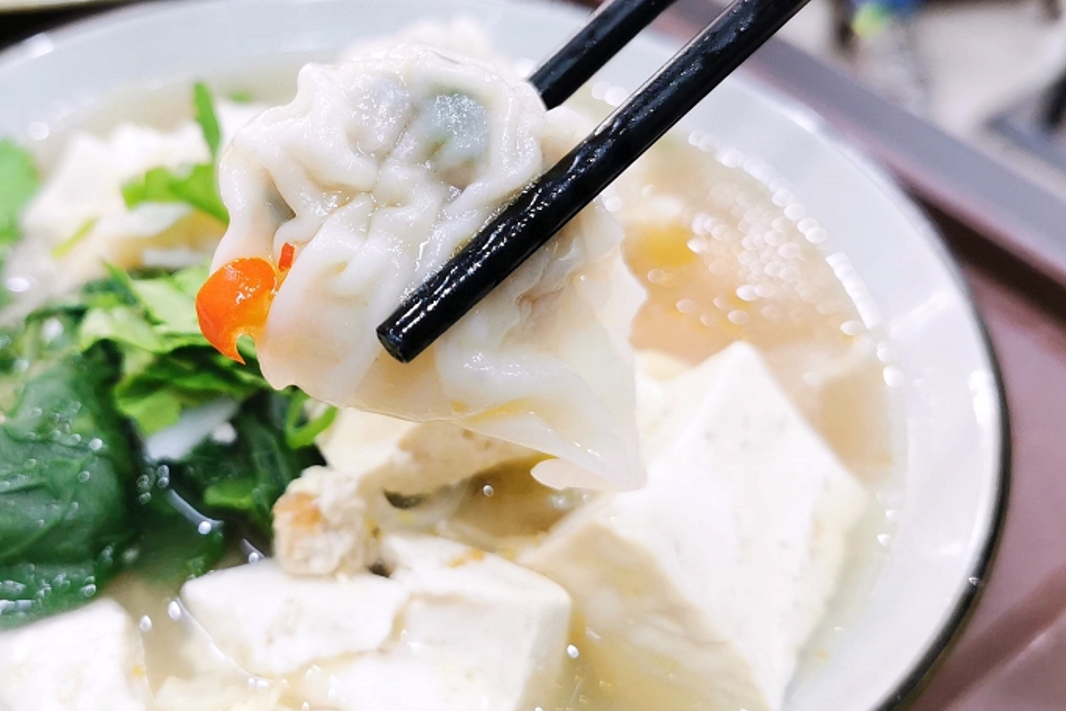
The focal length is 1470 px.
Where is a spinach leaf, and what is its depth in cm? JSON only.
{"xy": [0, 459], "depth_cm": 20.9}
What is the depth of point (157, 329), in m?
0.22
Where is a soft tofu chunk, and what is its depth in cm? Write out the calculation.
Pixel: (713, 537)
Edges: (669, 669), (769, 371)
Size in pixels = sqrt((769 - 669)^2 + (669 - 371)^2) = 314 px
Real size: about 4.3 cm
Distance from the camera = focal length * real size / size in pixels = 1470 * 4.3 / 314 = 20.1 cm
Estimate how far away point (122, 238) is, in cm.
24.2
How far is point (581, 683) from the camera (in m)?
0.20
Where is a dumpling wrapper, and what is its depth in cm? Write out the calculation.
Pixel: (401, 224)
Edges: (291, 102), (642, 478)
Size in pixels = sqrt((642 - 291)^2 + (478 - 102)^2) = 514 px
Real size: about 6.1 cm
Distance from the camera = focal length * real size / size in pixels = 1470 * 6.1 / 514 = 17.4 cm
